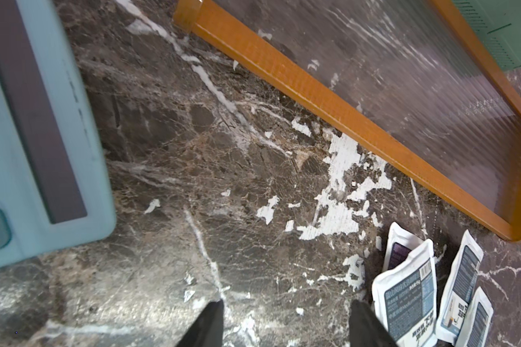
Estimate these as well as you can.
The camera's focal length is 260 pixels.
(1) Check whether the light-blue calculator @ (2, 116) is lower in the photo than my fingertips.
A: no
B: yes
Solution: A
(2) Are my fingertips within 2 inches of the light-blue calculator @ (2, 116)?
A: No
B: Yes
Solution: A
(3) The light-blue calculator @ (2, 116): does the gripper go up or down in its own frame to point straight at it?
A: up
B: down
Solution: A
